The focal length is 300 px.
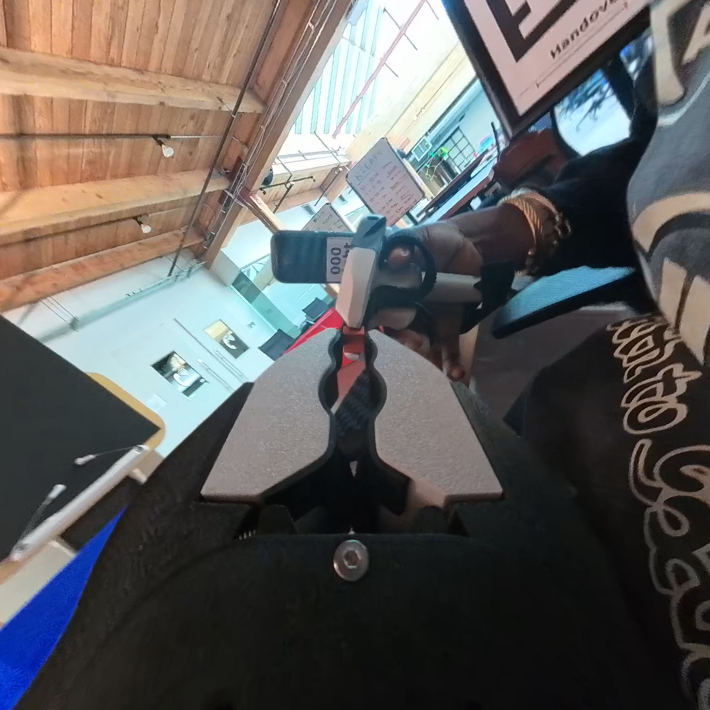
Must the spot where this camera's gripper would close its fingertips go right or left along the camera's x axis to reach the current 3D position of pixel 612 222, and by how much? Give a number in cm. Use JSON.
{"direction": "right", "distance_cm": 20.9}

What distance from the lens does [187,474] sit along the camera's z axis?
0.07 m

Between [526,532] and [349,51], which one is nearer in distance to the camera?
[526,532]

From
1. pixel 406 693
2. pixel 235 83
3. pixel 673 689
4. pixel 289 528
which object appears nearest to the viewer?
pixel 406 693

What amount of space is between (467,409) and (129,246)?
580.5cm

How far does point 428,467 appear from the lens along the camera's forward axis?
6.8 cm

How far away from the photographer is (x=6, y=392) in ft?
1.84

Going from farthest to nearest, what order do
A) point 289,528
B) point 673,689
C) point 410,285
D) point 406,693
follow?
1. point 410,285
2. point 673,689
3. point 289,528
4. point 406,693

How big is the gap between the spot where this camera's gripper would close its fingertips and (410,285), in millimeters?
62

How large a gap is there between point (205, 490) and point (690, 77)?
0.23 metres

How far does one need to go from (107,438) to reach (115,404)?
0.246ft

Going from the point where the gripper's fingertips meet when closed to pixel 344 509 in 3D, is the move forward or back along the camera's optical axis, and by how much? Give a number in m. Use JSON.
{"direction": "back", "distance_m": 0.025}

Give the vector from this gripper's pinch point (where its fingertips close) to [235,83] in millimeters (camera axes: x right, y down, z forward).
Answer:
(-1425, -3236, 3416)

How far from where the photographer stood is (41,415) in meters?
0.56

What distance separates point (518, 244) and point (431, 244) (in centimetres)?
9.8

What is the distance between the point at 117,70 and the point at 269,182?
2504 millimetres

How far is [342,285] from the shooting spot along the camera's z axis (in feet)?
0.50

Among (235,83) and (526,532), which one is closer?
(526,532)

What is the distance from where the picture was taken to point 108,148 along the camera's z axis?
304.6cm

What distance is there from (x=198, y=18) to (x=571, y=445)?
14.011 feet

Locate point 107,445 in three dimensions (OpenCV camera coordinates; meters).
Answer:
(-0.480, 0.174, 0.577)

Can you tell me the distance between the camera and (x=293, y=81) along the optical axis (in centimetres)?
364.2

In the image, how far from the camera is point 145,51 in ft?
8.47

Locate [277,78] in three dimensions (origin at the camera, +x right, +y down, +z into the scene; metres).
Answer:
(-0.972, -3.446, 3.719)

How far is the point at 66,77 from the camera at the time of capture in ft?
7.05

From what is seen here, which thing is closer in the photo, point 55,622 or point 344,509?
point 344,509

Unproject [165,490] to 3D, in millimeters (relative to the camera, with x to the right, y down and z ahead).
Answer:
(-41, 29, 64)
